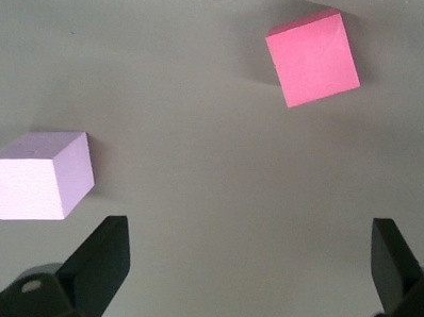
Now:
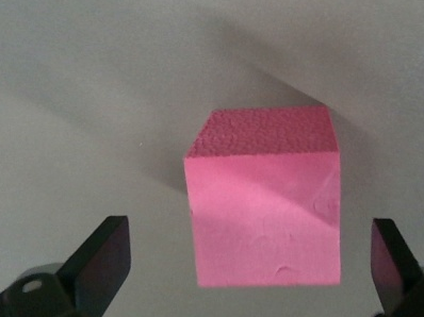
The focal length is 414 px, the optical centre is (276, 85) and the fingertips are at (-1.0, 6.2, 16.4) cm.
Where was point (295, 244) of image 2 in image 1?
[332, 70]
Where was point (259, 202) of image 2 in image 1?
[307, 51]
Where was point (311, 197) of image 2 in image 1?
[332, 42]
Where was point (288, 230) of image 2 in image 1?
[326, 63]
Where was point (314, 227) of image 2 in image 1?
[338, 57]
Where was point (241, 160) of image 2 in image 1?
[293, 31]
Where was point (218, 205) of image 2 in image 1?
[288, 58]
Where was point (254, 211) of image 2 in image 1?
[306, 56]
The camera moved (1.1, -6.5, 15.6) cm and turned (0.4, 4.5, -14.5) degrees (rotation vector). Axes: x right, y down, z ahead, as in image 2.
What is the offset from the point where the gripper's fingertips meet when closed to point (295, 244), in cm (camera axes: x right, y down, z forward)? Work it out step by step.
Same point in image 1: (332, 70)
Lens distortion: small
With the camera's turn undone = (332, 70) rotated by (-0.4, -4.5, 14.5) degrees = (301, 83)
Shift in y = 83 − 244 = -161 px
Pixels from centre = 83 − 85 = -2 px
Depth = (focal length × move down − pixels from centre × move ahead) / shift = (414 × (-6.5) − (-2) × 15.6) / (-161) = (-2691 − (-31.2)) / (-161) = -2659.8 / (-161) = 16.5 cm
Right of the camera = (x − centre x) × depth / focal length = (295 − 276) × 16.5 / 414 = 0.8 cm
Down from the camera = (y − centre y) × depth / focal length = (244 − 85) × 16.5 / 414 = 6.3 cm
Offset = (right, down, depth) − fingertips = (0.8, 6.3, 16.5) − (-1.0, 6.2, 16.4) = (1.8, 0.1, 0.1) cm
Would closing now pinch that exact spot? yes
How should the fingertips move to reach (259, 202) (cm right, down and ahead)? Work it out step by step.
Same point in image 1: (307, 51)
Lens distortion: small
With the camera's turn undone = (307, 51) rotated by (-0.4, -4.5, 14.5) degrees = (282, 59)
Shift in y = 59 − 202 = -143 px
Pixels from centre = 59 − 85 = -26 px
Depth = (focal length × move down − pixels from centre × move ahead) / shift = (414 × (-6.5) − (-26) × 15.6) / (-143) = (-2691 − (-405.6)) / (-143) = -2285.4 / (-143) = 16.0 cm
Right of the camera = (x − centre x) × depth / focal length = (259 − 276) × 16.0 / 414 = -0.7 cm
Down from the camera = (y − centre y) × depth / focal length = (202 − 85) × 16.0 / 414 = 4.5 cm
Offset = (right, down, depth) − fingertips = (-0.7, 4.5, 16.0) − (-1.0, 6.2, 16.4) = (0.3, -1.7, -0.4) cm
Would closing now pinch that exact spot? maybe
